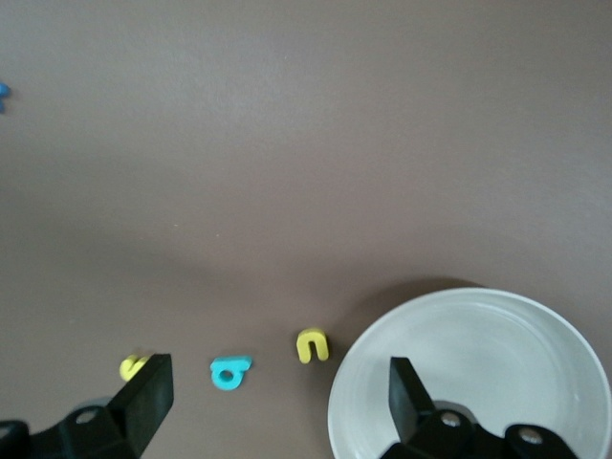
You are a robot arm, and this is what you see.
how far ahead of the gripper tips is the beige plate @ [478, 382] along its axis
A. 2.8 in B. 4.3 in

B

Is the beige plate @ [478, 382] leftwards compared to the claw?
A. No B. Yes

A

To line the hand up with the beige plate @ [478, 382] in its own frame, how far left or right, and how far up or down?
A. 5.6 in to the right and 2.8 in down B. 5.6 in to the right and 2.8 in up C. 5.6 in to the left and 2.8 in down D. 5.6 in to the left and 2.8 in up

A

